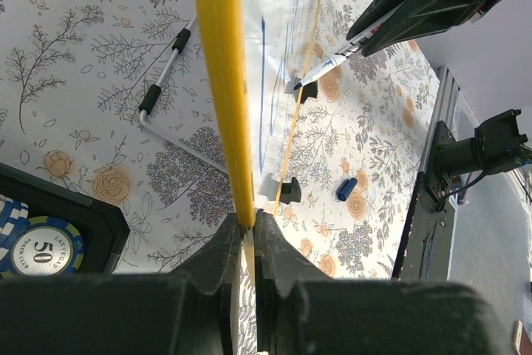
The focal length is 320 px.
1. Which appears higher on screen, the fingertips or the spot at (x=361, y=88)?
the spot at (x=361, y=88)
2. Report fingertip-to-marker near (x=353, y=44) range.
6.2 inches
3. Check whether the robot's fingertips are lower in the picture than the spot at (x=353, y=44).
yes
